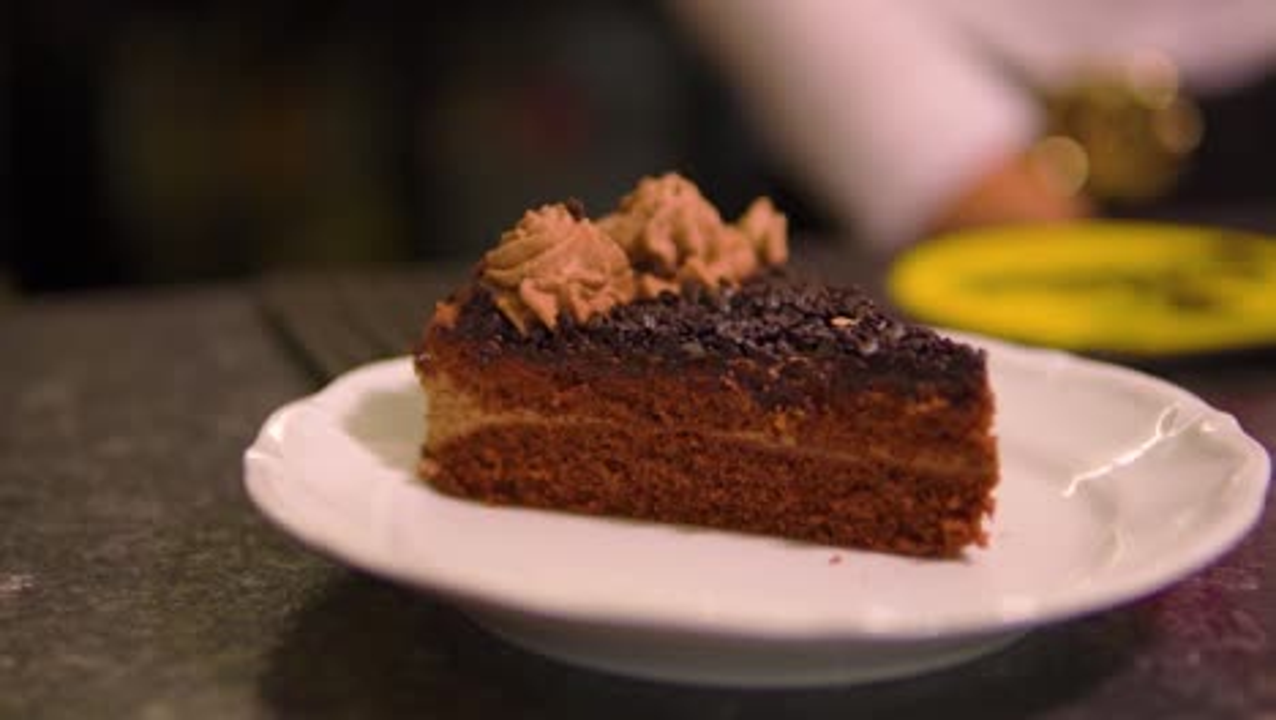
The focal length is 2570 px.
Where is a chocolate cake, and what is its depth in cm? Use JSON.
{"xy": [699, 388], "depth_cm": 55.0}
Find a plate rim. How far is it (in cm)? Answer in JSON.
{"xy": [726, 625], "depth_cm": 45.0}
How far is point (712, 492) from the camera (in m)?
0.549
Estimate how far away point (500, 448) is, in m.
0.560
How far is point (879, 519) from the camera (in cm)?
53.7
